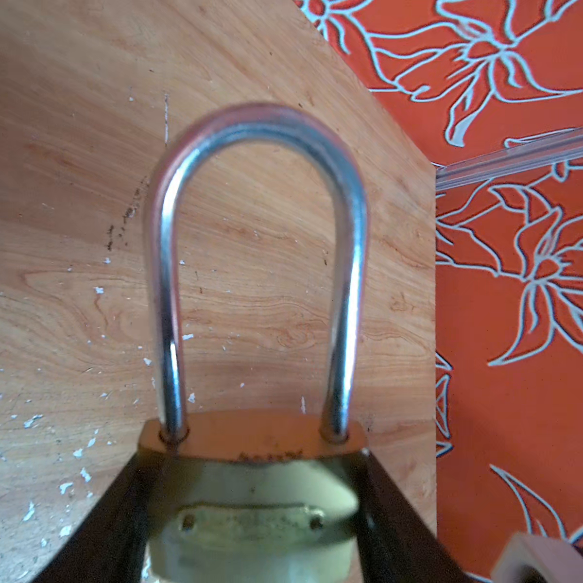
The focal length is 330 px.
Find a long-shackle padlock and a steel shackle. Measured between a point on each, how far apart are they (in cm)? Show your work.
Long-shackle padlock: pixel (252, 506), depth ≈ 7.8 cm
Steel shackle: pixel (265, 122), depth ≈ 6.6 cm
Difference across the image ≈ 8.1 cm
Depth difference = 7.8 − 6.6 = 1.2 cm
Total distance = √(difference across the image² + depth difference²) = √(8.1² + 1.2²) = 8.2 cm
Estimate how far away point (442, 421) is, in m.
0.640
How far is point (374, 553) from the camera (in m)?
0.080
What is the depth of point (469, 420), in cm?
60.7
